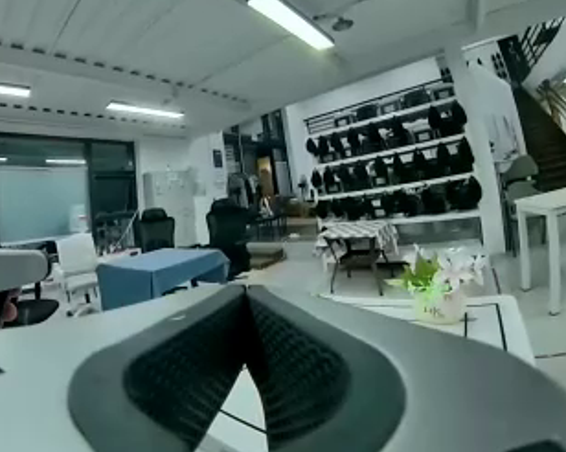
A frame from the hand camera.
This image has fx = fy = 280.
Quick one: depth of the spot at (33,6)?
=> Approximately 125.4 cm.
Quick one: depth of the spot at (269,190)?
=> Approximately 627.4 cm.
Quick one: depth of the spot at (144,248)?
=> Approximately 330.2 cm.
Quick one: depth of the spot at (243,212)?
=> Approximately 307.7 cm.
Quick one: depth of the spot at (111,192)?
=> Approximately 470.3 cm.
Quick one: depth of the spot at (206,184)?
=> Approximately 566.4 cm.
